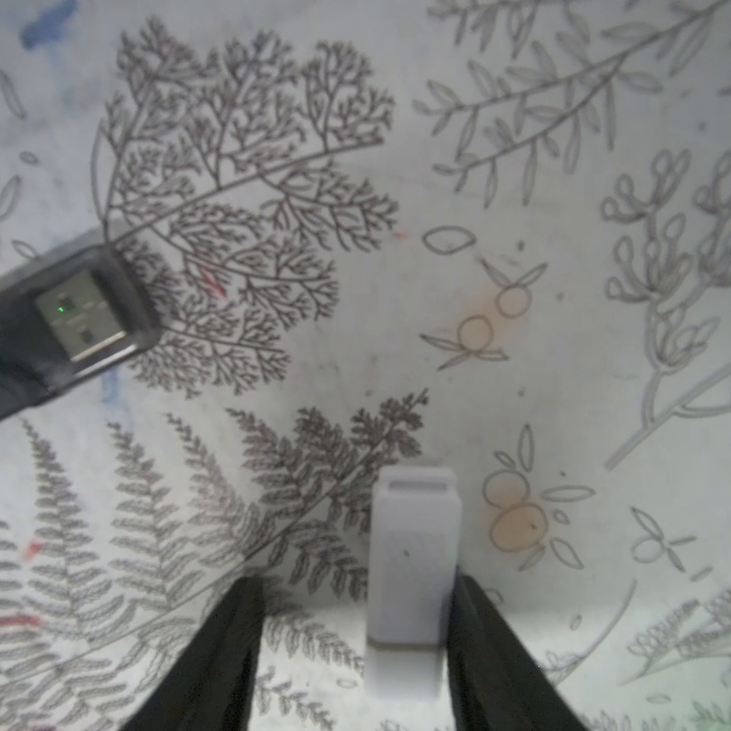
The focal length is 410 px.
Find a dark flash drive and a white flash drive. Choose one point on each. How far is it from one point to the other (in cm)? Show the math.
Dark flash drive: at (14, 348), depth ≈ 7.3 cm
White flash drive: at (416, 511), depth ≈ 8.3 cm
Offset in the image plane ≈ 7.9 cm
Depth offset = 8.3 - 7.3 = 1.0 cm
Total distance = sqrt(offset in the image plane^2 + depth offset^2) = sqrt(7.9^2 + 1.0^2) = 8.0 cm
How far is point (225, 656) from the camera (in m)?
0.070
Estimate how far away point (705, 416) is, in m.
0.084
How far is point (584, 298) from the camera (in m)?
0.078
